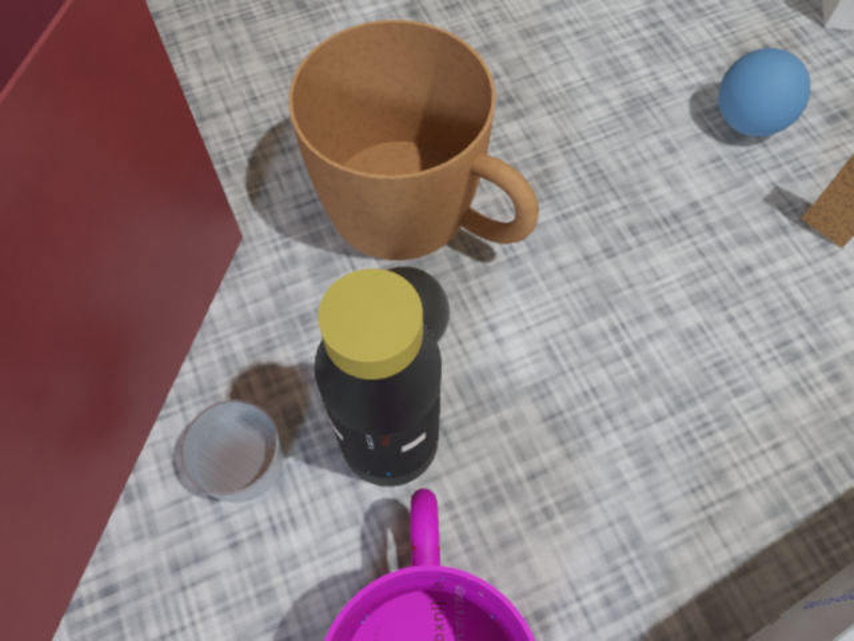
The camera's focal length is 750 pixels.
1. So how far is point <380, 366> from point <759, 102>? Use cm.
25.8
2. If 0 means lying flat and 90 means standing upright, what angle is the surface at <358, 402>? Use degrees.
71
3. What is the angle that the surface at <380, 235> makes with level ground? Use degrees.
83
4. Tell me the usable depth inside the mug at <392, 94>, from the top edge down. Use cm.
7.1
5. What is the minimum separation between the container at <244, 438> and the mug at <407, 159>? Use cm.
8.8
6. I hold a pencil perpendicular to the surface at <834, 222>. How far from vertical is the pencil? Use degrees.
90
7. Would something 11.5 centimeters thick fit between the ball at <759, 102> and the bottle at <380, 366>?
yes
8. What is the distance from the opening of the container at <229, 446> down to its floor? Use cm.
1.7
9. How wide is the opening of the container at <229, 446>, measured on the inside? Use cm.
3.7
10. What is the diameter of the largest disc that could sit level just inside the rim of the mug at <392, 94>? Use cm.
8.2
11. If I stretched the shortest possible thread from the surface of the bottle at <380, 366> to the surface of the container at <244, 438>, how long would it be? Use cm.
2.3
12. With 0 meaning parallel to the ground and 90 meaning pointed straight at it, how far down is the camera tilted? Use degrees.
64
